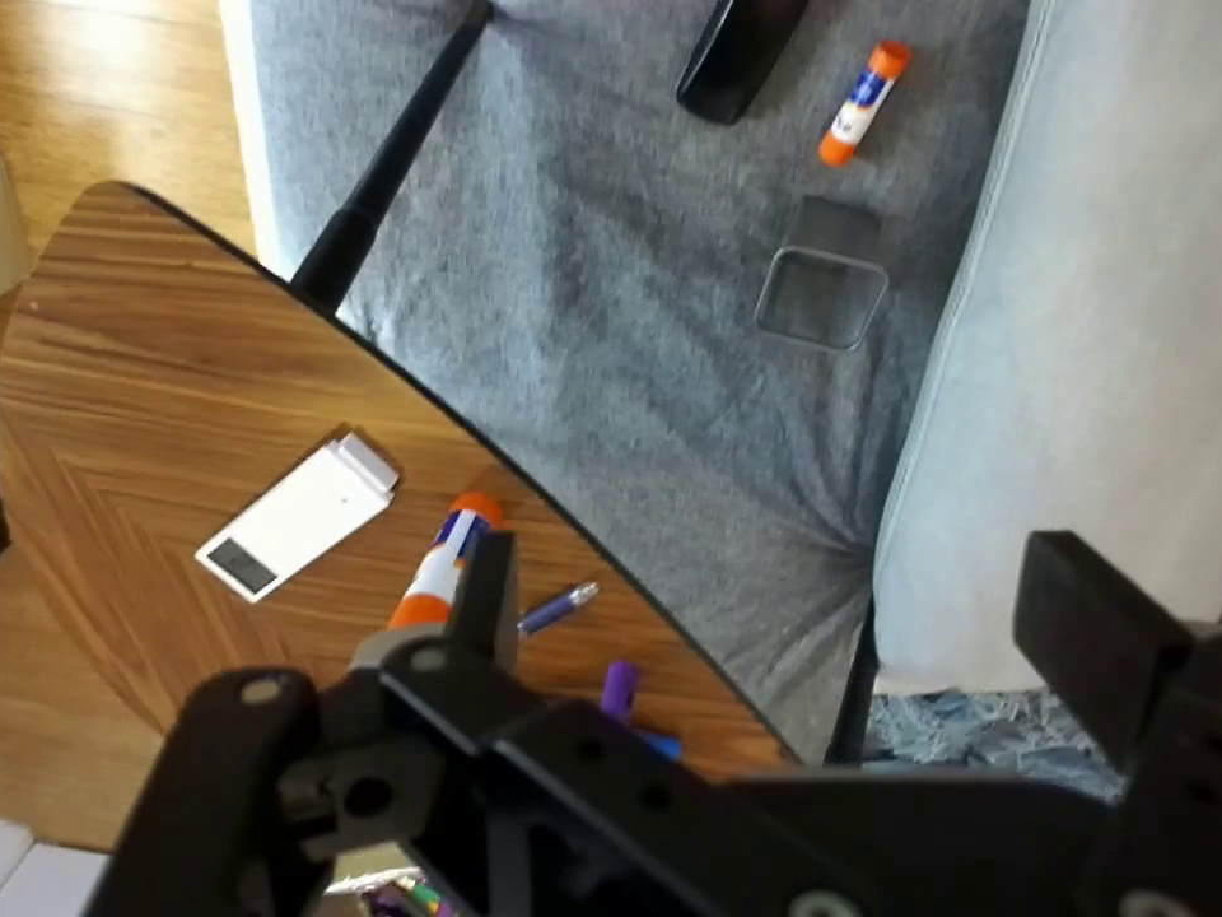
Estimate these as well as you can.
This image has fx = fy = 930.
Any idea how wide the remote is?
about 4.5 cm
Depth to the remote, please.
about 49.8 cm
